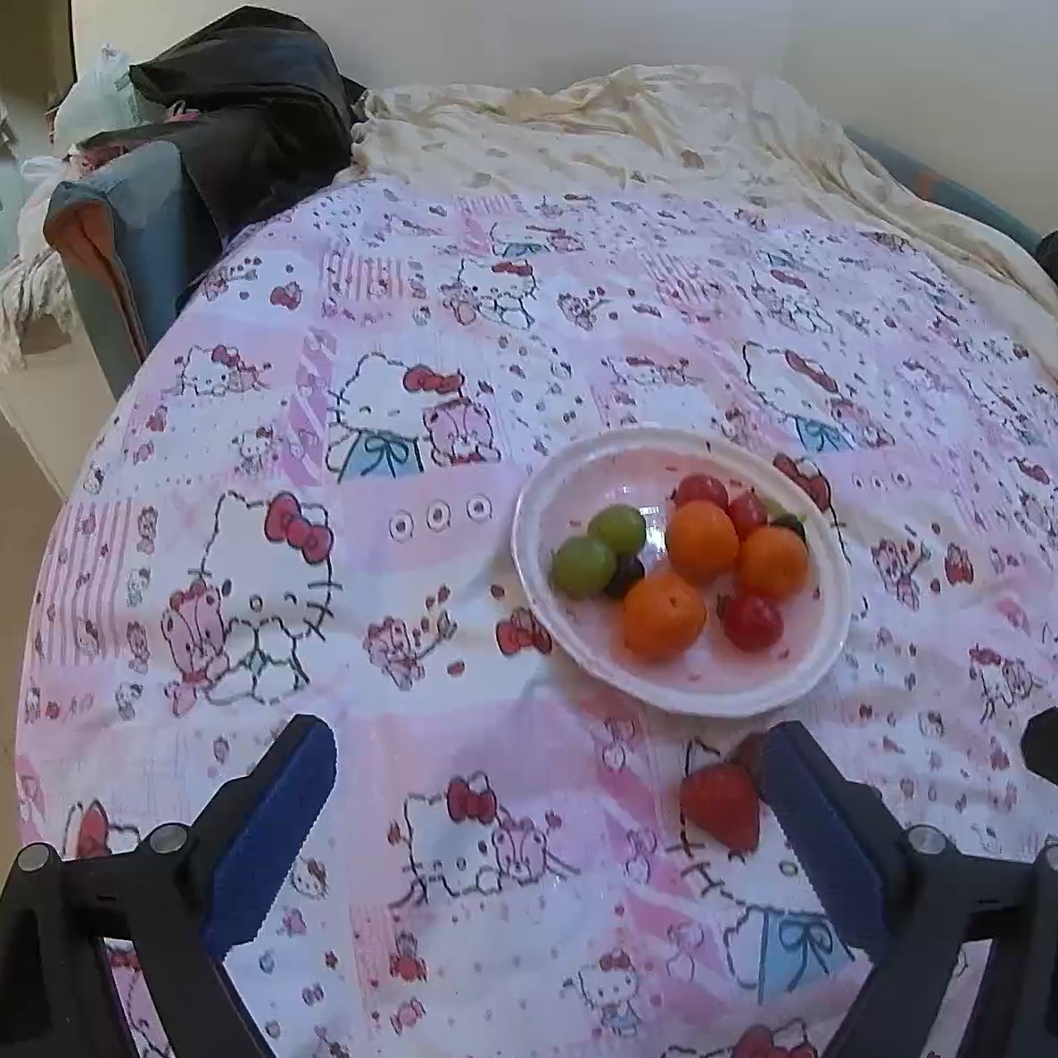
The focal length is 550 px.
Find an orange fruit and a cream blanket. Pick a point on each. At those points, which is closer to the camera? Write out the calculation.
Orange fruit: at (703, 544), depth ≈ 28.7 cm
Cream blanket: at (693, 129), depth ≈ 98.0 cm
Comparison: 28.7 < 98.0
Answer: orange fruit
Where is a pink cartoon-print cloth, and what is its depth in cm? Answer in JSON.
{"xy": [500, 919], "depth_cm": 19.0}
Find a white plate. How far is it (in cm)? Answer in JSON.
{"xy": [639, 464], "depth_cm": 35.0}
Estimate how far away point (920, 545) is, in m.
0.325
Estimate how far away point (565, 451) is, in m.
0.327
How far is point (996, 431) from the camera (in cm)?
42.0
